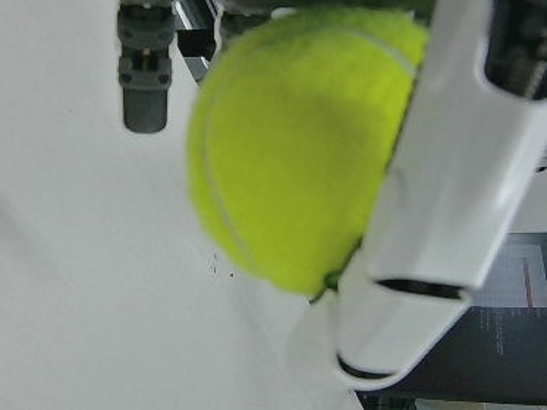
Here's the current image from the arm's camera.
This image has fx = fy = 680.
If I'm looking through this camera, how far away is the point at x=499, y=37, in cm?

Approx. 7.3 cm.

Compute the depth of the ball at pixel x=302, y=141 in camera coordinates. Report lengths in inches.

Approx. 4.6 in.

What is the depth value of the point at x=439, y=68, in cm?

Approx. 7.9 cm.

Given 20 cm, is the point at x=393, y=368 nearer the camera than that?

Yes.

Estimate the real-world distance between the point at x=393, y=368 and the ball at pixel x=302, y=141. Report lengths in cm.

Approx. 4.1 cm.

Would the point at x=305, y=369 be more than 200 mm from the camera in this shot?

No.

